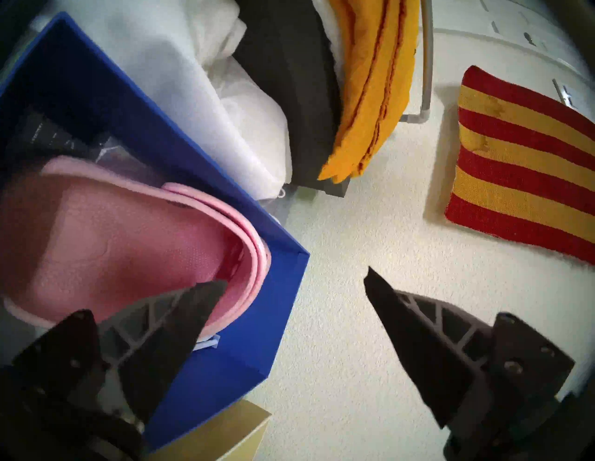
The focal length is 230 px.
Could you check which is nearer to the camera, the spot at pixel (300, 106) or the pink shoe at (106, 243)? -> pink shoe at (106, 243)
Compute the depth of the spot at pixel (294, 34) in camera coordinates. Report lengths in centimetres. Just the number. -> 12.7
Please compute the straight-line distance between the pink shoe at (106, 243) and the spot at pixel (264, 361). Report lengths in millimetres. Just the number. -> 226
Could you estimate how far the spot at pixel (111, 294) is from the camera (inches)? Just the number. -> 4.8
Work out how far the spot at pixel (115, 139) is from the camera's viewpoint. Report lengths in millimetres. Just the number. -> 98
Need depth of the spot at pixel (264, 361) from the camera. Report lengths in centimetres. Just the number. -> 26.1
